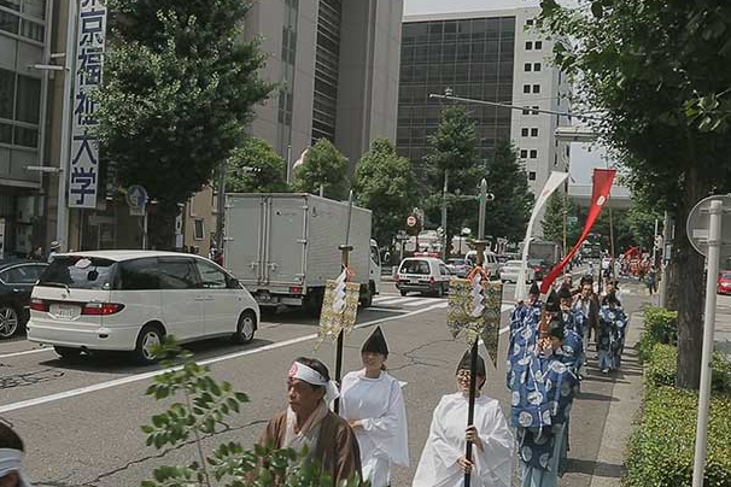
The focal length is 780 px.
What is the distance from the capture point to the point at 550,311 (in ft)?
28.5

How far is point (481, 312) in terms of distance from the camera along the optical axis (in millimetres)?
5517

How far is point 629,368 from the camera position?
1533cm

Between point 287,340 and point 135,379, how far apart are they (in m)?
5.28

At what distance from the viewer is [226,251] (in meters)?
19.7

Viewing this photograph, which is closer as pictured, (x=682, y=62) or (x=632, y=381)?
(x=682, y=62)

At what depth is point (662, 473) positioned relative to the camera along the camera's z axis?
5.29 meters

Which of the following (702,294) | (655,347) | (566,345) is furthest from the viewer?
(655,347)

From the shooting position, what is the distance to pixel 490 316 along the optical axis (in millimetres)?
5549

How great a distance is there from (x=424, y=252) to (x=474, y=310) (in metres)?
48.5

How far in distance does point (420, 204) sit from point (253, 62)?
36.2m

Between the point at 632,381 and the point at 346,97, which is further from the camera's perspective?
the point at 346,97

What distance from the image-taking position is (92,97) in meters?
19.7

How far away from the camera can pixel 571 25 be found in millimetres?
11026

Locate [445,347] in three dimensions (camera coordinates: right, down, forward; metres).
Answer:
(1.71, 2.23, 16.66)

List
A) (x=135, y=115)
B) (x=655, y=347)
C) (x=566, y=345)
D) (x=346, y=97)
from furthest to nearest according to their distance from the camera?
1. (x=346, y=97)
2. (x=135, y=115)
3. (x=655, y=347)
4. (x=566, y=345)

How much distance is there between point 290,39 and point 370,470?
43.2m

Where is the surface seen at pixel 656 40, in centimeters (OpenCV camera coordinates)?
(183, -127, 492)

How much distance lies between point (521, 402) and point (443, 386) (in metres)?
5.32

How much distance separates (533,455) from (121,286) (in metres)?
7.13

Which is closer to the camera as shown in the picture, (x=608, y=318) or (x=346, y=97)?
(x=608, y=318)

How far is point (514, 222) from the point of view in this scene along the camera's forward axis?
65.0m

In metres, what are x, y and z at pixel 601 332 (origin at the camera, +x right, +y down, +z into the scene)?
(4.34, 1.63, 14.41)
